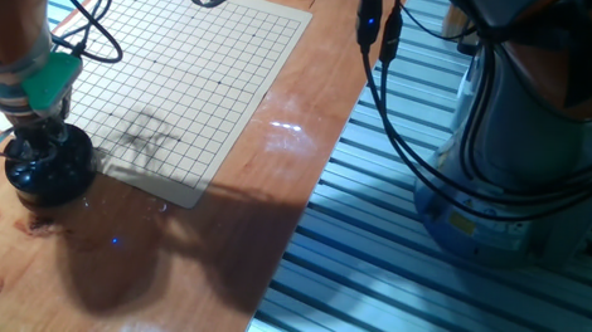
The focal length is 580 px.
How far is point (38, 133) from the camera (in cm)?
80.4
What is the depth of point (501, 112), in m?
0.67
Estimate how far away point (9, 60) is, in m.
0.61
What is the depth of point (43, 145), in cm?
83.1
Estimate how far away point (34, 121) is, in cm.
75.0
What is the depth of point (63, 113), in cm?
85.9
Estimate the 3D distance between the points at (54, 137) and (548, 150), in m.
0.68
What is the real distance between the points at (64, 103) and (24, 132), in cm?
9.1
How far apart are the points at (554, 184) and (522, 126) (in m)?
0.07
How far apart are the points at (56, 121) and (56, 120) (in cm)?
0.2
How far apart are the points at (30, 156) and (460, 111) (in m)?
0.57
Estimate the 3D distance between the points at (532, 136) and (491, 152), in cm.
4.6
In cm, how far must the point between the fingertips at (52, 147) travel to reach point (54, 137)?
1.6
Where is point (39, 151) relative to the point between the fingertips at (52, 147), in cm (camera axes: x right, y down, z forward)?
-0.1, 0.2, -5.4
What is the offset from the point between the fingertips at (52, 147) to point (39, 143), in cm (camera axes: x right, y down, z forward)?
-0.1, -0.9, -5.3
